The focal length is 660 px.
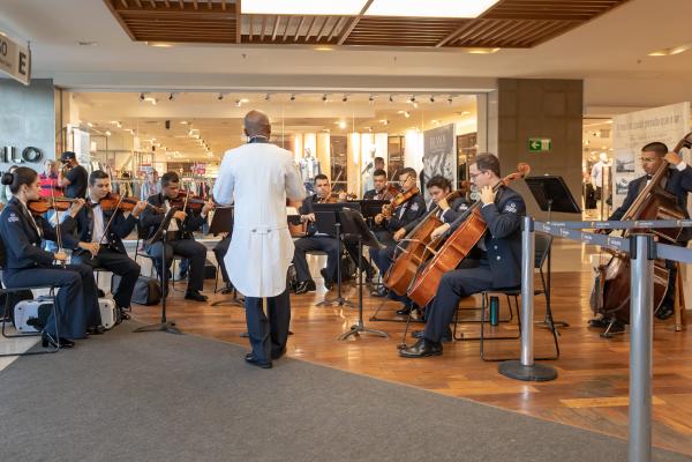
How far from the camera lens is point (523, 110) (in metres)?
10.2

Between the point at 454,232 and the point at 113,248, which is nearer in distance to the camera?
the point at 454,232

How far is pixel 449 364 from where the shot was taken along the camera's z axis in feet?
13.3

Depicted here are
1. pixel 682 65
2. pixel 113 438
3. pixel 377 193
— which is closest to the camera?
pixel 113 438

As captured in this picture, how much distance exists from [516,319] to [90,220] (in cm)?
361

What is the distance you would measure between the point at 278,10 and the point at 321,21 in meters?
0.72

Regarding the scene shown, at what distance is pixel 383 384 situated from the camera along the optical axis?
3596 millimetres

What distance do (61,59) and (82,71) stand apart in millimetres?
833

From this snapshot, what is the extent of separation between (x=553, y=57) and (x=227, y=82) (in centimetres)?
457

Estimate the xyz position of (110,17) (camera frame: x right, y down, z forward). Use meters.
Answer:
(-2.31, -2.09, 6.44)

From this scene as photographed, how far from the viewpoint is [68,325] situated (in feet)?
15.3

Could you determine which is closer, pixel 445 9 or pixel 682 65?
pixel 445 9

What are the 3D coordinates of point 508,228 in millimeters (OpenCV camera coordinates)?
(951, -17, 3854)

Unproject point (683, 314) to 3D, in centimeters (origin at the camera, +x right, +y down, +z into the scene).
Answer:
(263, 65, 512)

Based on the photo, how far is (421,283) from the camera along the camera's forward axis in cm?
433

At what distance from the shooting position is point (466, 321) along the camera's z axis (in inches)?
209

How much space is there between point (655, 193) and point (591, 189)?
571 inches

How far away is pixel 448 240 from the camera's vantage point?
13.9ft

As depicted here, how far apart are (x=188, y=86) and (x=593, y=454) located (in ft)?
27.3

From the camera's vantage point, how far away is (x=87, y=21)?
6.57m

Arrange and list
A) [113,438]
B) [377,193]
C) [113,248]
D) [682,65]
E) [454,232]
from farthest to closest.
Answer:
[682,65]
[377,193]
[113,248]
[454,232]
[113,438]

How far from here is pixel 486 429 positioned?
2.90 m

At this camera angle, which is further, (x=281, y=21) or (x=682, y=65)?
(x=682, y=65)
